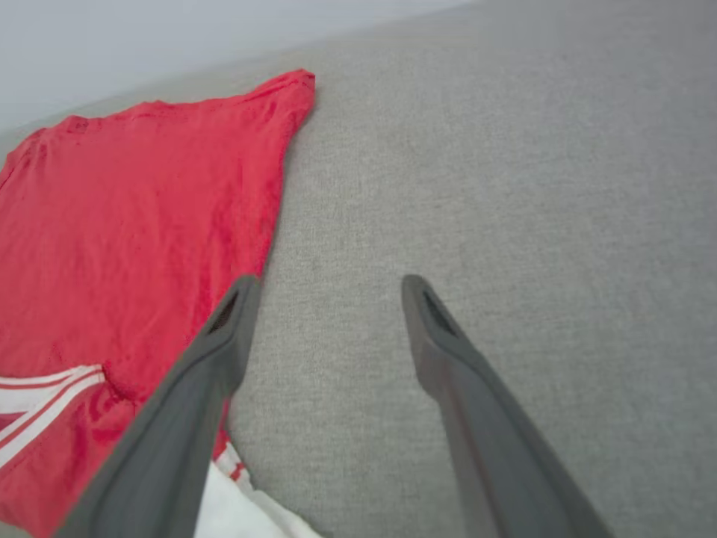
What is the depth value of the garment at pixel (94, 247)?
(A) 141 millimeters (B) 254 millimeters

B

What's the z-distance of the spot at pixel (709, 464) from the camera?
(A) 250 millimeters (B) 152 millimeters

B

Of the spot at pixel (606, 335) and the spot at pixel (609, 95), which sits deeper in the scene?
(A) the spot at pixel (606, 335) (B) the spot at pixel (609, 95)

B

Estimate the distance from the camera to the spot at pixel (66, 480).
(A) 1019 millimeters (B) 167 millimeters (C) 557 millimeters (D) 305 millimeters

B

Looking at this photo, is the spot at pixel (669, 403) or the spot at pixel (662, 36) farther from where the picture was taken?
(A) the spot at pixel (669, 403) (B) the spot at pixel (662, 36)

B

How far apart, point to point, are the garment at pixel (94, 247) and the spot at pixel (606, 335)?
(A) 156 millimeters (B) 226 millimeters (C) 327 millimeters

C

